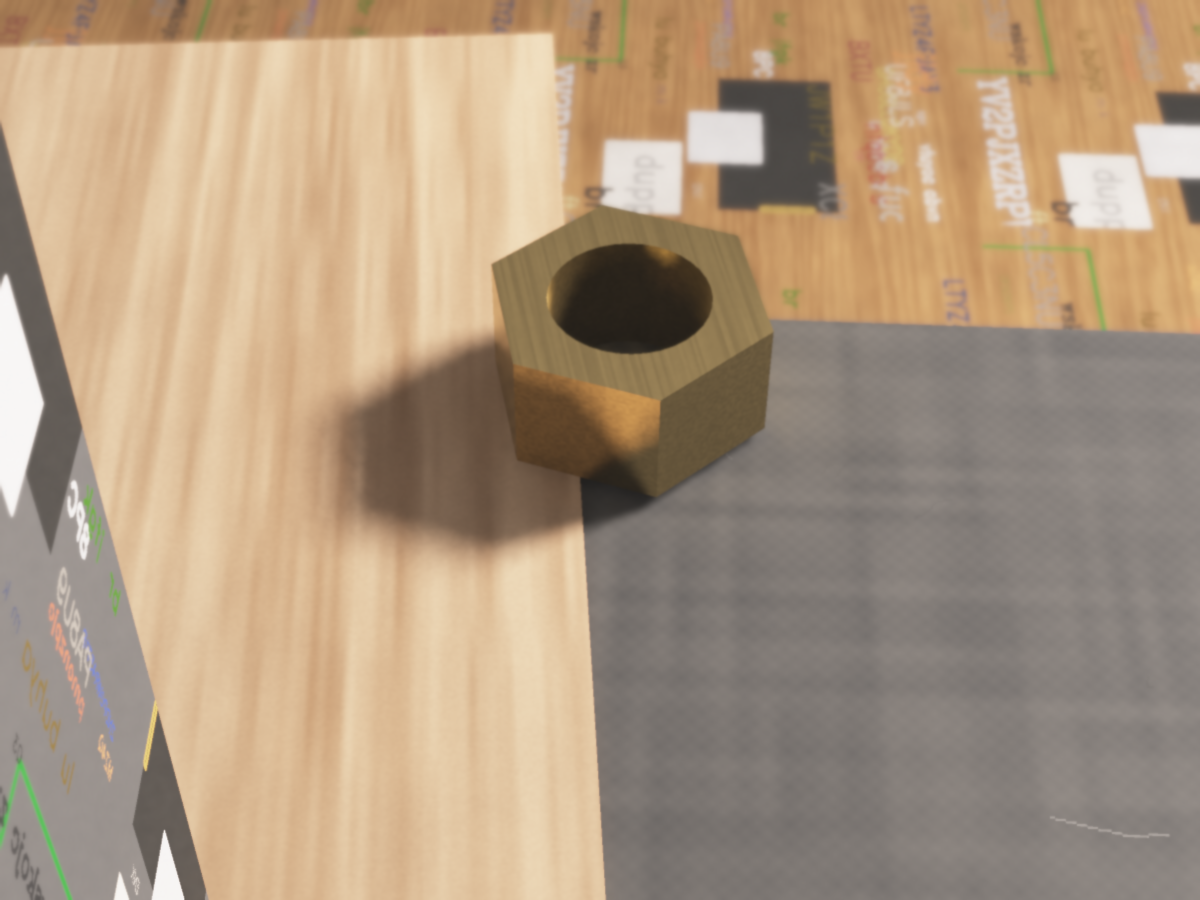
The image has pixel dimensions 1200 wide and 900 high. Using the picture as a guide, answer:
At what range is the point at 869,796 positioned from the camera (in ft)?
0.831

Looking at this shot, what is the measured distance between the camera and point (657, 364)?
278 mm

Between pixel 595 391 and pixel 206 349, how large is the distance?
0.071m

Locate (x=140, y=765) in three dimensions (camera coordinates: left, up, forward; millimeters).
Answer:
(45, -31, 188)

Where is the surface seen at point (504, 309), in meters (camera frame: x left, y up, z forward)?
(0.014, 0.021, 0.286)

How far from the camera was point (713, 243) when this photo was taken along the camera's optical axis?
0.297 metres

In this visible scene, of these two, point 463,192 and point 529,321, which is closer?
point 529,321

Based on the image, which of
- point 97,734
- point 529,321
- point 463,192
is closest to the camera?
point 97,734

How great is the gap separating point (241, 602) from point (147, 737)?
0.083 meters

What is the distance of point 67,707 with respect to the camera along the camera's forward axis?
16.1 centimetres

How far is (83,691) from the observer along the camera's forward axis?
0.167 meters

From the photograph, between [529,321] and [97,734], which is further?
[529,321]

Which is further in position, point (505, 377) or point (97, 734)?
point (505, 377)

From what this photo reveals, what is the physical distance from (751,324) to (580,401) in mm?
28

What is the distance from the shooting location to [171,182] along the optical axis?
1.112 ft

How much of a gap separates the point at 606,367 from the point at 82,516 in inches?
4.78

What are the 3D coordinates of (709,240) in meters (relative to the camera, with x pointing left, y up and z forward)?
(-0.017, 0.032, 0.297)

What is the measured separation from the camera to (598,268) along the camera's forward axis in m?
0.299

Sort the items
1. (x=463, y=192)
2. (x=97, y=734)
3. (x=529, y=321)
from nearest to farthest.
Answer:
(x=97, y=734), (x=529, y=321), (x=463, y=192)

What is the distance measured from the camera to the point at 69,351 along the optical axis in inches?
12.16

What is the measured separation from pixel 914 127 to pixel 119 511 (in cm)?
114.3

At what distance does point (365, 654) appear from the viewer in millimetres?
267

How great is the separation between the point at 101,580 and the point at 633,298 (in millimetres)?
145
